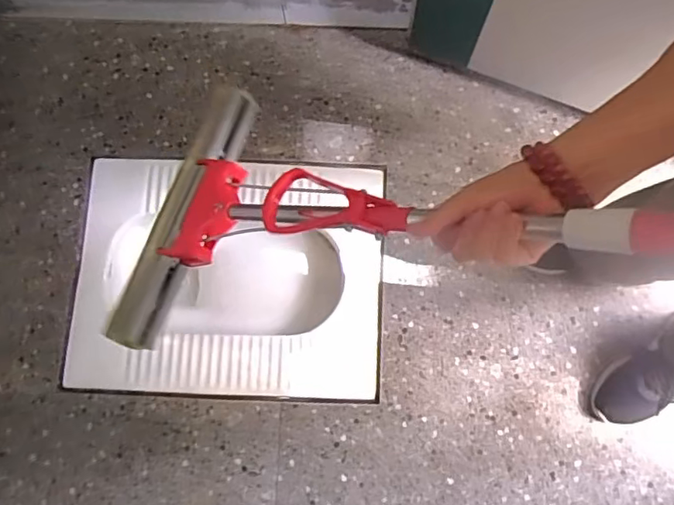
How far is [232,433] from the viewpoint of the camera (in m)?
0.984

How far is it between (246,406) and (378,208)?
58.9cm

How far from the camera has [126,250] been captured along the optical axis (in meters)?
1.070

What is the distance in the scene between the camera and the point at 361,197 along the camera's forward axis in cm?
54.1

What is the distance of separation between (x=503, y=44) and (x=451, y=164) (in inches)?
9.53

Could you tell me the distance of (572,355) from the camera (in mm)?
995

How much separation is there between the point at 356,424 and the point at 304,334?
0.596ft

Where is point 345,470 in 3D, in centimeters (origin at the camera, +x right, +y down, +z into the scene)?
(1.5, 37.5, 96.8)

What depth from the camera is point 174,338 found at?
1.026 m

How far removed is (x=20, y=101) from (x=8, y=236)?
0.970 feet

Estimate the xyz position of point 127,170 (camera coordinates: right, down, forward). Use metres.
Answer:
(-0.414, -0.163, 1.111)

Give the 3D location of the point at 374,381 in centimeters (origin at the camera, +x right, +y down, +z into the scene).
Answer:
(6.7, 22.9, 99.7)

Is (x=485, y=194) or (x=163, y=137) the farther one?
(x=163, y=137)

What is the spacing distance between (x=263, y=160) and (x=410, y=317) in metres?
0.417

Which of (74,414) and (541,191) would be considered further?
(74,414)

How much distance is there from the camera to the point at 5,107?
1157 mm

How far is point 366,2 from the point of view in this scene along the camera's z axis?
1073 mm

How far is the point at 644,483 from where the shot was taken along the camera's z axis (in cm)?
95.7

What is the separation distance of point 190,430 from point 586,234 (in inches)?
31.48

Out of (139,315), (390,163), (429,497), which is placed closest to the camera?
(139,315)

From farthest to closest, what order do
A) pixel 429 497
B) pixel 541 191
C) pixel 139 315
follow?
1. pixel 429 497
2. pixel 139 315
3. pixel 541 191

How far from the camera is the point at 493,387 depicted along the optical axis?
993 millimetres
